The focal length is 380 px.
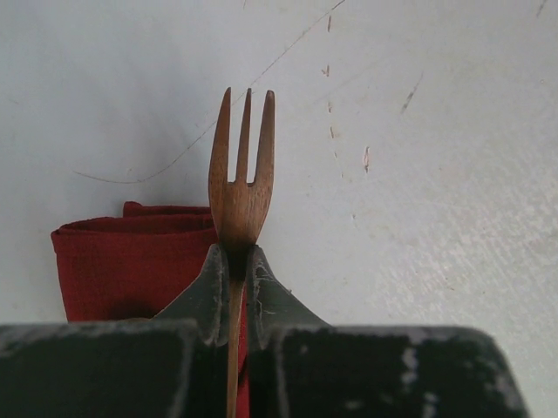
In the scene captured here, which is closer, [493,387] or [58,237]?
[493,387]

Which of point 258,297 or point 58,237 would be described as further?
point 58,237

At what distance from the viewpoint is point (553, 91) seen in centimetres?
16.6

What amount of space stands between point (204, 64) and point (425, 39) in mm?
96

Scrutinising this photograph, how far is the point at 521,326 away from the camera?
0.191 meters

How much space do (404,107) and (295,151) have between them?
0.169 ft

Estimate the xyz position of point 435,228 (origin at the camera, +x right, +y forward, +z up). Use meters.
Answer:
(0.073, 0.181, -0.009)

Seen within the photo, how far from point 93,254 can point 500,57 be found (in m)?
0.192

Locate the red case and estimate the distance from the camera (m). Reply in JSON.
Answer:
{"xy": [128, 261], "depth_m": 0.157}

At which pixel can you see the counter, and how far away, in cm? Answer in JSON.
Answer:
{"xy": [442, 218], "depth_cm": 18.0}

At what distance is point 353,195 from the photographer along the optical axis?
0.588 ft

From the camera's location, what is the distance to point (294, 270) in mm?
189

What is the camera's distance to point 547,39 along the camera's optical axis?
162mm

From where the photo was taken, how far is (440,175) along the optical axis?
0.176 metres

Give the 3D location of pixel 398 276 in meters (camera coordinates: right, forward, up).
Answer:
(0.057, 0.187, -0.033)

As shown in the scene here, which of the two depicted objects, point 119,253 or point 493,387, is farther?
point 119,253

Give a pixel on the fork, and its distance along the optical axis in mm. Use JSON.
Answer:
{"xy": [241, 174], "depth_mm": 131}

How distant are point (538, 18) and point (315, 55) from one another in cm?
9.0

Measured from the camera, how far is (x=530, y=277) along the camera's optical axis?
7.28 inches

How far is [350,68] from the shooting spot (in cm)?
16.7
